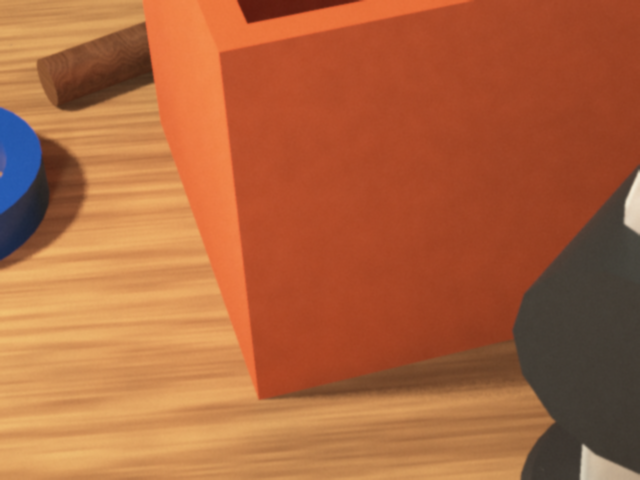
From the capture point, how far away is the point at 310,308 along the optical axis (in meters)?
0.655

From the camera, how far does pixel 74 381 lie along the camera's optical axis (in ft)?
2.276

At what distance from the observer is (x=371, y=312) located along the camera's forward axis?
666 mm

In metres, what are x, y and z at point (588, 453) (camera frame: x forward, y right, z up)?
(0.568, 0.091, -0.072)

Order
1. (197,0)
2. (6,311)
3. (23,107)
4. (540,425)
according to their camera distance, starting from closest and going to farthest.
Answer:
(197,0) < (540,425) < (6,311) < (23,107)

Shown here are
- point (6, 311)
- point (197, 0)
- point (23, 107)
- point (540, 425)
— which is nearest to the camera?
point (197, 0)

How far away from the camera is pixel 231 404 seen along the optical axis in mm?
679

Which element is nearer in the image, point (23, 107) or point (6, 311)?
point (6, 311)

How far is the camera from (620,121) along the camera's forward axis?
63.9 cm

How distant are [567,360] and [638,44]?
156 millimetres

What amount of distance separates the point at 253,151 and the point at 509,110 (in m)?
0.097

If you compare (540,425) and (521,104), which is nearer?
(521,104)

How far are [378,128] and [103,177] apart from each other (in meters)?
0.225

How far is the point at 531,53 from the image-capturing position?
1.989 ft

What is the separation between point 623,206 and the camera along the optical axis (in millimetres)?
512

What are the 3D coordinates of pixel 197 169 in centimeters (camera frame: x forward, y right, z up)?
(71.3, -5.2, 3.0)

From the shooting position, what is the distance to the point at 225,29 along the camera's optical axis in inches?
22.81

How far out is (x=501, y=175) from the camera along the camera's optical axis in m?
0.639

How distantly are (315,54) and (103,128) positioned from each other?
26.7 cm

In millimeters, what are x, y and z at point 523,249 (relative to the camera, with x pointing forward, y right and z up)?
(667, 81, -4)

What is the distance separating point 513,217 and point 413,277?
0.046 metres

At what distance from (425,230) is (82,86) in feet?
0.836
